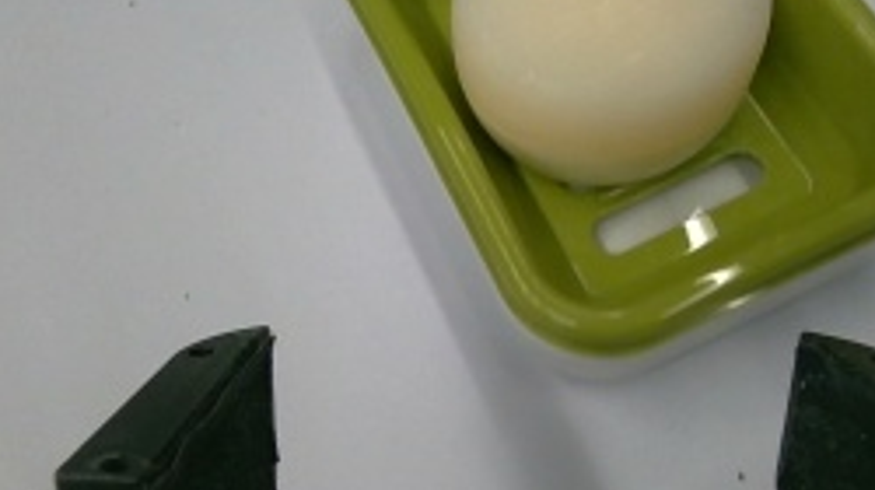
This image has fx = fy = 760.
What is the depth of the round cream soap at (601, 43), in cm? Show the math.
True span ≈ 6.2 cm
Endpoints: (453, 43), (764, 43)
Span in pixels = 764 - 453 = 311 px
Distance from the camera = focal length × true span / span in pixels = 760 × 6.2 / 311 = 15.2 cm
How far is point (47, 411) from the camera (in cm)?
18.9
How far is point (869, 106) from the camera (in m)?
0.155
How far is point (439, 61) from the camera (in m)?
0.183
